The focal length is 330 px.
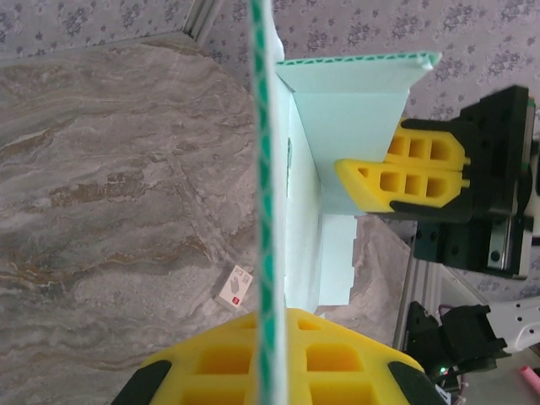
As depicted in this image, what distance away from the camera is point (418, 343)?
0.56 m

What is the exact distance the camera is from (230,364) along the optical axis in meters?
0.07

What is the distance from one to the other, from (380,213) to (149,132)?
430mm

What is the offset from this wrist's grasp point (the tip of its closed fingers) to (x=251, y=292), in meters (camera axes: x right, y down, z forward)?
(-0.033, 0.089, 0.366)

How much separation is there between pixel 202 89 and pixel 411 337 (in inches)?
23.72

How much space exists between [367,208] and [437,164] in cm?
4.3

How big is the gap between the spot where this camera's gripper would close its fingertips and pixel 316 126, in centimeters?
8.7

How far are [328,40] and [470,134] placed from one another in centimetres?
59.0

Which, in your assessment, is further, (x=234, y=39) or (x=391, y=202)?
(x=234, y=39)

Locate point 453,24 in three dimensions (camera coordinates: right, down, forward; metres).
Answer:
(0.317, -0.316, 0.578)

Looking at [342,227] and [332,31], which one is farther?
[332,31]

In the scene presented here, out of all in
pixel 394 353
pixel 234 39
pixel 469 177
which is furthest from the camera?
pixel 234 39

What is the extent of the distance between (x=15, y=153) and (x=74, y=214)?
0.10m

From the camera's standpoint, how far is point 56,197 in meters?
0.38

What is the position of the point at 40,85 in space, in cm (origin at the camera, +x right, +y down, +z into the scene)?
(-32.2, -16.2, 45.1)

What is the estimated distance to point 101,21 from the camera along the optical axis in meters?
0.55

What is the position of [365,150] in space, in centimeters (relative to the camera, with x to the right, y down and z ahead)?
(4.5, -2.6, 16.4)

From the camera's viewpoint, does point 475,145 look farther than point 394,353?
Yes

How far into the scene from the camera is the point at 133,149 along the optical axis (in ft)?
1.58

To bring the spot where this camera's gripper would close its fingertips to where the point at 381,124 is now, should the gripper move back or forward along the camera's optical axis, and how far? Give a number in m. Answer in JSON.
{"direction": "forward", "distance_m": 0.044}

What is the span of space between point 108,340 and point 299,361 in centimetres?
33.8

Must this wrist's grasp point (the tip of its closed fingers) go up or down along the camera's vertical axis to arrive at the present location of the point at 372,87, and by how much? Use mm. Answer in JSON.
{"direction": "up", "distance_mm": 74}

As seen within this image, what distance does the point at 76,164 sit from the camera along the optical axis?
0.42 m

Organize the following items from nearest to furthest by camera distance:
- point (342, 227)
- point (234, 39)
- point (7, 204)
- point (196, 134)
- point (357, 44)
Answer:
point (342, 227) < point (7, 204) < point (196, 134) < point (357, 44) < point (234, 39)

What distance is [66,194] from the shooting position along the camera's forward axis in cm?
39.0

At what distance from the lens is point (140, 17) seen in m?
0.62

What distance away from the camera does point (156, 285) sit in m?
0.39
